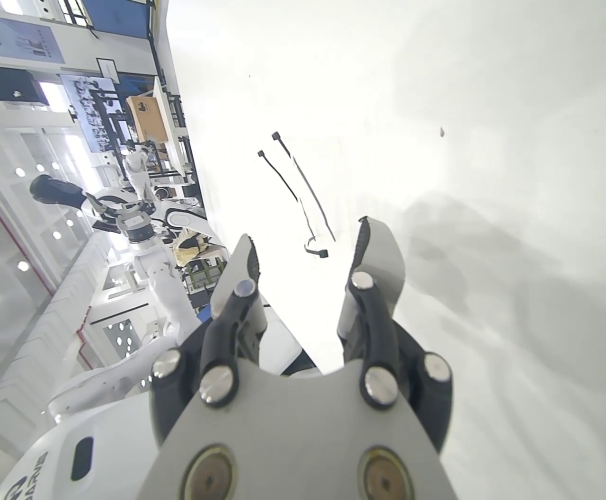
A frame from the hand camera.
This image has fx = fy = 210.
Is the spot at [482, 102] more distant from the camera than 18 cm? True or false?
false
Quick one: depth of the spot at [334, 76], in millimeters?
136 mm, roughly.
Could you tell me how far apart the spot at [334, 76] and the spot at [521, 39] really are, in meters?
About 0.095 m apart.
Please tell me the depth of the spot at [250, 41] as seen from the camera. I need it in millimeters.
Roughly 204 mm from the viewpoint.
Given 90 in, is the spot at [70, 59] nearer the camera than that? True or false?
false
